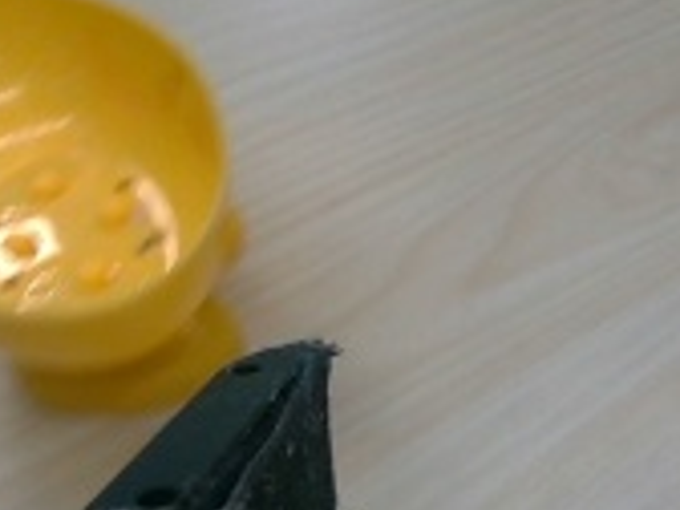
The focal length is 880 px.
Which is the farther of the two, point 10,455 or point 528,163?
point 528,163

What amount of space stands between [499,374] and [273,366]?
128 mm

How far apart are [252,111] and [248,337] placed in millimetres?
101

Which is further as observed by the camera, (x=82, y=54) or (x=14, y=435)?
(x=82, y=54)

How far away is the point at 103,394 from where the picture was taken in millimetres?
209

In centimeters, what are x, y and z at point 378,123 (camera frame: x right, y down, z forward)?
(1.4, -4.2, 29.4)

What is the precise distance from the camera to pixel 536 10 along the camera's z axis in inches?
13.68

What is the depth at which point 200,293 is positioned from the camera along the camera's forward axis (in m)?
0.19

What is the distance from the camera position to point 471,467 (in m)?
0.19

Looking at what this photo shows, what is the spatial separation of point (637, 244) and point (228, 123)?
136 millimetres

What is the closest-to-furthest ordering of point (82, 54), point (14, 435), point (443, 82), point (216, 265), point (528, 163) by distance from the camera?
point (216, 265), point (14, 435), point (82, 54), point (528, 163), point (443, 82)

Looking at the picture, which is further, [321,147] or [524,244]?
[321,147]

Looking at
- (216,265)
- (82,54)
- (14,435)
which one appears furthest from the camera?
(82,54)

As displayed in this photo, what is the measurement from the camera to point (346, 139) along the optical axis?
28.8cm

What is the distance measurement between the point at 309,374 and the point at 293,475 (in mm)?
11

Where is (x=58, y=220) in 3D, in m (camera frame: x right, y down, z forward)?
(-0.059, -0.007, 0.212)

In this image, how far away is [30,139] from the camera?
22.9 cm

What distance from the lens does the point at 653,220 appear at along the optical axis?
0.25m

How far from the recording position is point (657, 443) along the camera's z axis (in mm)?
193

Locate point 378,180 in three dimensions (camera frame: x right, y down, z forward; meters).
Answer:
(0.013, -0.022, 0.272)

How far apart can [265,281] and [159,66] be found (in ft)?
0.19

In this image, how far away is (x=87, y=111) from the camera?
23.2cm

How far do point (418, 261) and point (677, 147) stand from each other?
10.1 cm
